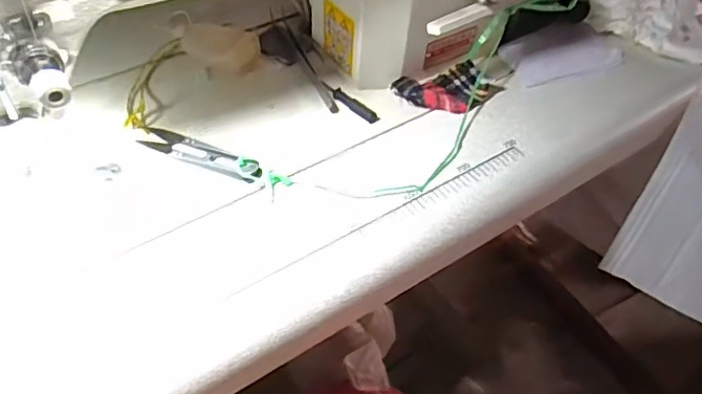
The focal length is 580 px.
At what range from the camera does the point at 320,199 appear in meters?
0.41

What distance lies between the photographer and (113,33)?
1.653 feet

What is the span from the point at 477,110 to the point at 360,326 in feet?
0.72

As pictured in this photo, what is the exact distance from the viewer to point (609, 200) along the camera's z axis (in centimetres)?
63.5

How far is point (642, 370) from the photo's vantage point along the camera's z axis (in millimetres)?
927

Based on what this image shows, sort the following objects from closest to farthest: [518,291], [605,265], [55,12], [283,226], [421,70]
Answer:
[55,12] < [283,226] < [421,70] < [605,265] < [518,291]

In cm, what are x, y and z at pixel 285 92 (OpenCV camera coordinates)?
(-5.4, -8.6, 48.4)

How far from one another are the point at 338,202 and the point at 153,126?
0.519ft

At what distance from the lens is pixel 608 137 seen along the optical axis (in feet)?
1.57

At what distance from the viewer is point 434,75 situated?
499 mm

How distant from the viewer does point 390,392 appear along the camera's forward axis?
0.58 metres

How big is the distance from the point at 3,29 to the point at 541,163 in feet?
1.17

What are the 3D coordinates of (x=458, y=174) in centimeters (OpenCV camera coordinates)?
(7.9, -1.7, 43.0)

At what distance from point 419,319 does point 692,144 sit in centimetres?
54.8

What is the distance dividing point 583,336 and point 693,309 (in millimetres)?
510

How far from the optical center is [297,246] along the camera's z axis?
391 mm

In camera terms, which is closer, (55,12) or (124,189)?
(55,12)

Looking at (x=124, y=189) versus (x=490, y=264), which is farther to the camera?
(x=490, y=264)

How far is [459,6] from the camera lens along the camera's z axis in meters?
0.44

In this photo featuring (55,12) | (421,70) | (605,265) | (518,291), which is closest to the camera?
(55,12)

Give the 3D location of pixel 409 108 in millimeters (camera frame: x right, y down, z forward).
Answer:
(48, -73, 480)

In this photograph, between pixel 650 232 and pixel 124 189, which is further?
pixel 650 232

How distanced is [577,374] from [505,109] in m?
0.66
